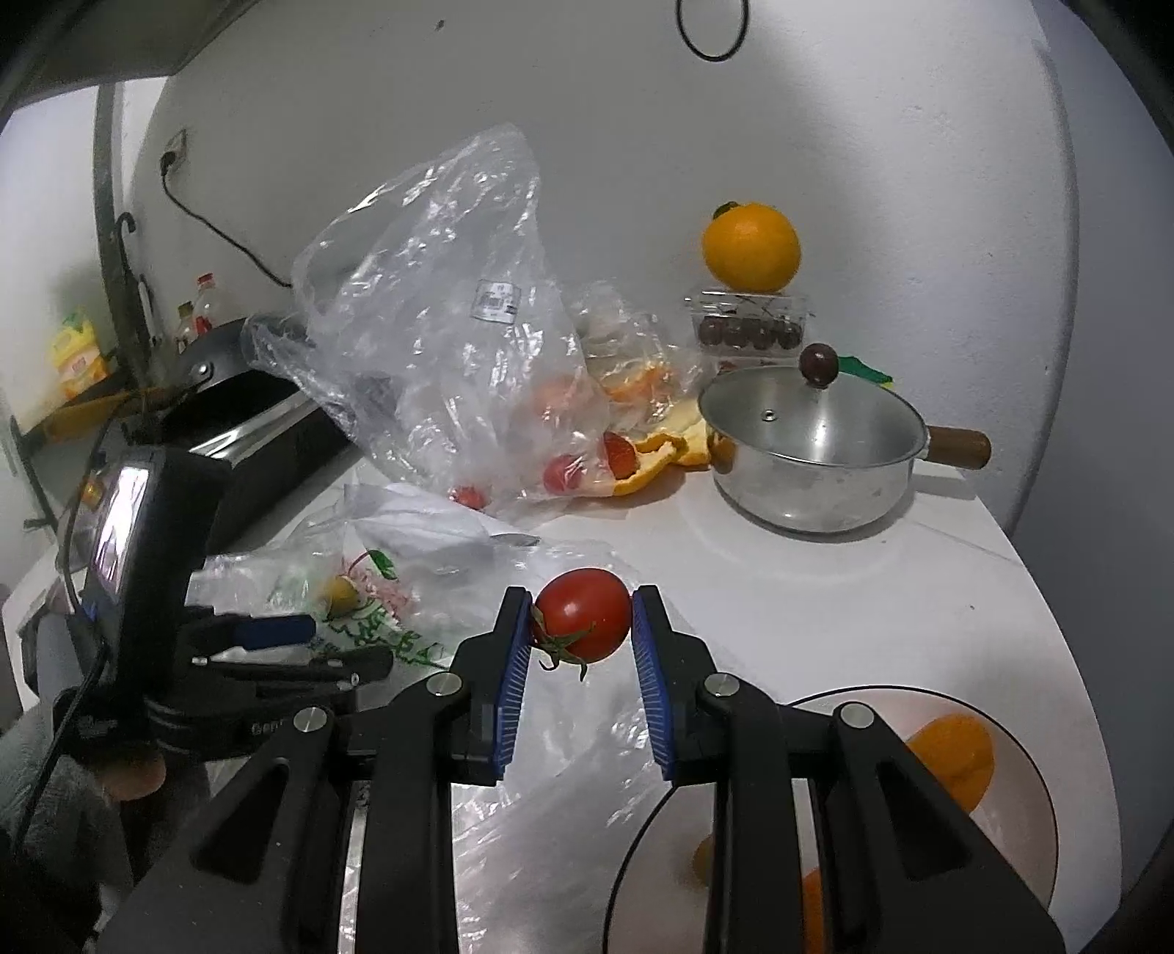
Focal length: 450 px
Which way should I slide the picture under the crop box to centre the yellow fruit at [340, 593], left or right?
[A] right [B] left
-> [A]
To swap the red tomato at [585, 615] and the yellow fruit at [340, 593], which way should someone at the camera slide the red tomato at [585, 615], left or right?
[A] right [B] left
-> [B]
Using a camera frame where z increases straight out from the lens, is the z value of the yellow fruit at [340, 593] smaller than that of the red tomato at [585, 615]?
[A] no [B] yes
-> [A]
